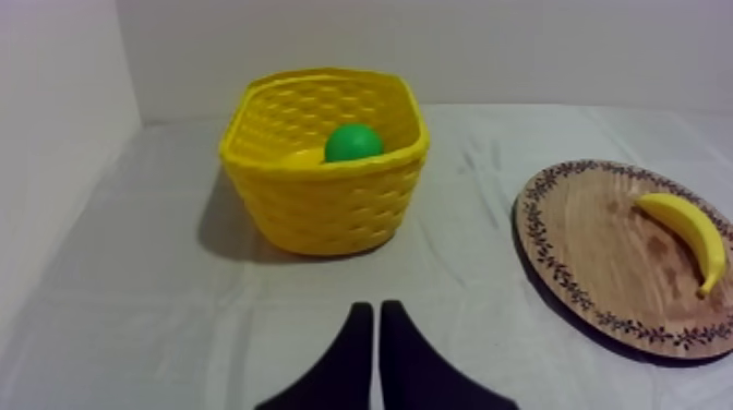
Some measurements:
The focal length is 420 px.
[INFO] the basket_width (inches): 7.1
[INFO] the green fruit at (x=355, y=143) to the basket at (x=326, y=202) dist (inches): 5.4
